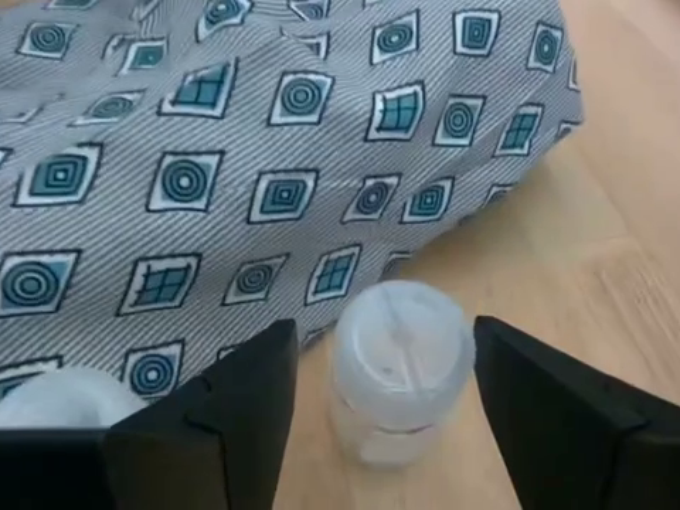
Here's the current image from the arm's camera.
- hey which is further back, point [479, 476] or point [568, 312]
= point [568, 312]
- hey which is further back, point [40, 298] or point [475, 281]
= point [475, 281]
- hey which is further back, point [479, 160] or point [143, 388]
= point [479, 160]
